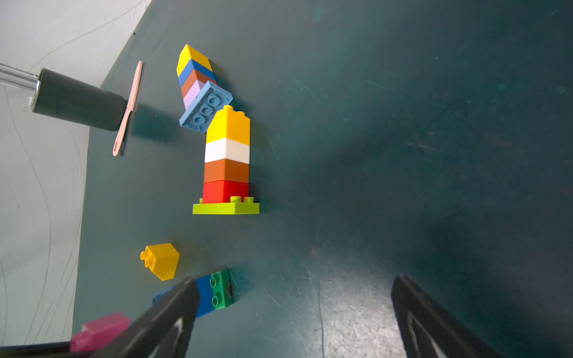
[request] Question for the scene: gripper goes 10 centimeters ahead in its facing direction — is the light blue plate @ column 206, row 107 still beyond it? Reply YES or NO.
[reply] YES
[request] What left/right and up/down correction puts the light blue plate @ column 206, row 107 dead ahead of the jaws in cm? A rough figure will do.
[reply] 11 centimeters to the left and 5 centimeters up
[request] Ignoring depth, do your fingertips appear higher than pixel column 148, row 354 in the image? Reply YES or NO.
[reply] YES
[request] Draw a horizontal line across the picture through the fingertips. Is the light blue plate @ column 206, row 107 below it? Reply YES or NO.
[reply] NO
